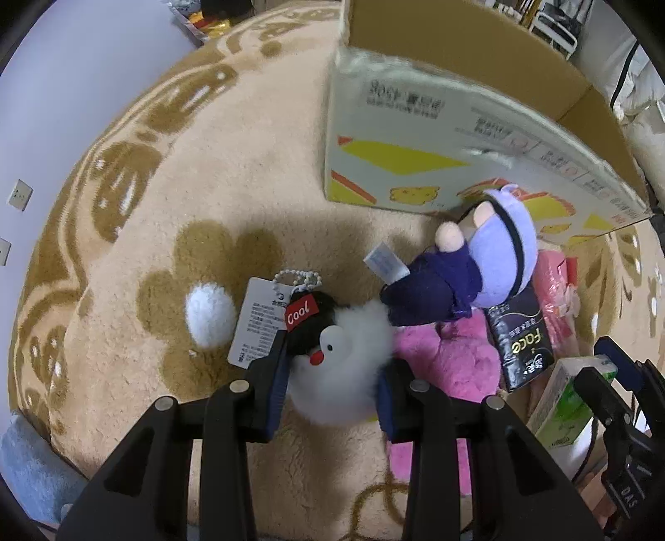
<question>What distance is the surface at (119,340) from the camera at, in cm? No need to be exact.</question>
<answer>13cm</answer>
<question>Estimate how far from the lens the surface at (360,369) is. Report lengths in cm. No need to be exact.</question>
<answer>9cm</answer>
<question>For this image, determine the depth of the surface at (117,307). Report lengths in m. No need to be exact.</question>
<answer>0.13m</answer>
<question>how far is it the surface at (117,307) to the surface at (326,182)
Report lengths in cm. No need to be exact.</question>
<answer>16cm</answer>
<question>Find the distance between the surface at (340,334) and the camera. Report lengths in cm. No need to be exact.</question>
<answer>9cm</answer>
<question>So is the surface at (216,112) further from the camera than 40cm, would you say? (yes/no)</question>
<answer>no</answer>
